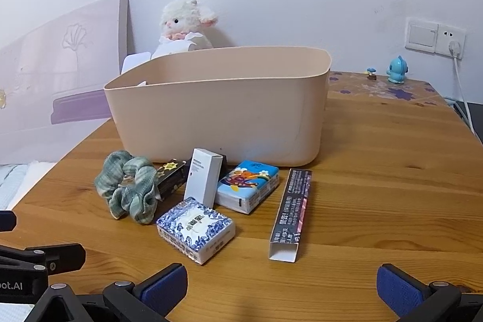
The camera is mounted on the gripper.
Operator: If you convert top-origin pixel y to y-up coordinates using y' = height - y, which has the larger y', the colourful tissue pack or the plush lamb?
Robot: the plush lamb
Operator: Would the centre of the photo get closer to the green plaid scrunchie if the green plaid scrunchie were nudged slightly leftward?
Robot: no
Operator: If someone blew on the green plaid scrunchie from the side facing away from the middle of the photo, which way would it drift in the image, right or left?
Robot: right
Operator: If this photo were rotated 180 degrees, which would then sit nearer the top edge, the plush lamb or the colourful tissue pack?
Robot: the colourful tissue pack
